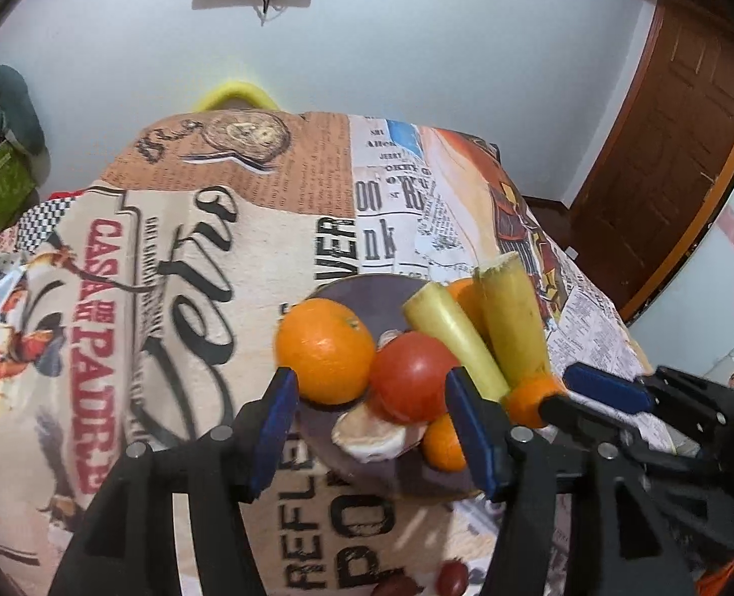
Tell me the distance from the viewpoint to pixel (460, 473). (in cm) Answer: 16.3 centimeters.
What's the camera depth reading for pixel (413, 309), in cm? Answer: 19.9 centimeters.
Taking depth into account, what's the distance between pixel (614, 276) and pixel (184, 451), in cm? Answer: 219.7 centimeters.
How distant is pixel (173, 179) from pixel (196, 405), in cm? Answer: 25.2 centimeters.
Which one is less deep in the scene, pixel (184, 451) or pixel (173, 179)? Answer: Pixel (184, 451).
Depth-wise, pixel (196, 405) or pixel (265, 507): which comes first? Answer: Pixel (265, 507).
Depth estimate for pixel (614, 276), please. (in cm) Answer: 151.9 centimeters.
